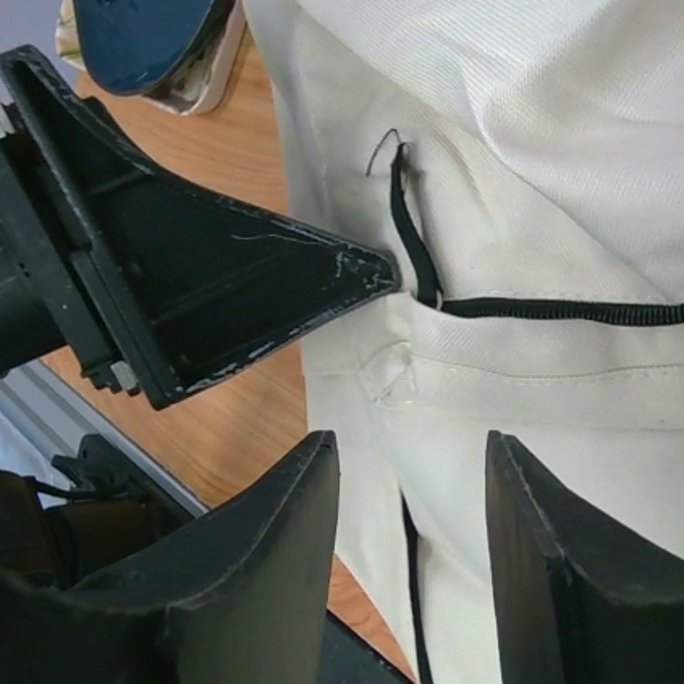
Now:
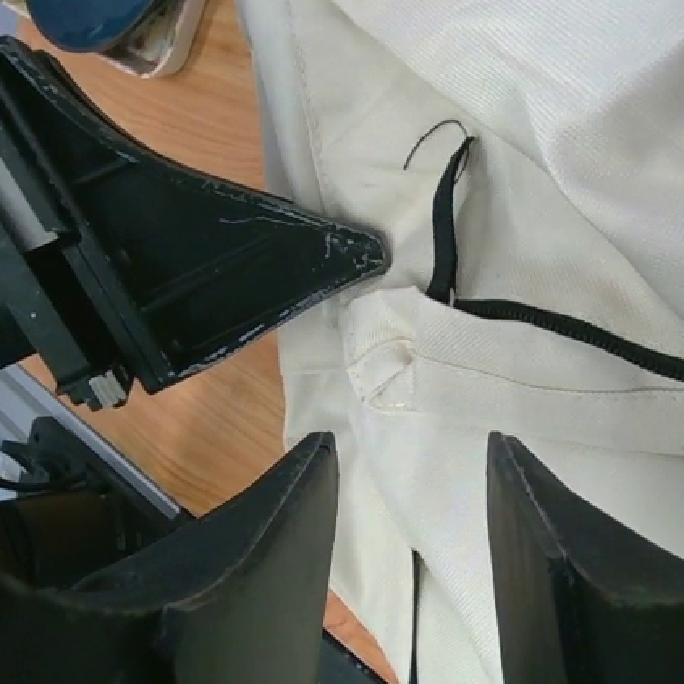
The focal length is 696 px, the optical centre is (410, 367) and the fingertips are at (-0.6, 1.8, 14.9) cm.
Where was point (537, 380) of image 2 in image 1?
[521, 370]
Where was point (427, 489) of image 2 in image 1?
[431, 480]
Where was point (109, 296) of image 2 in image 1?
[118, 308]
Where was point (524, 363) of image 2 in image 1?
[507, 355]
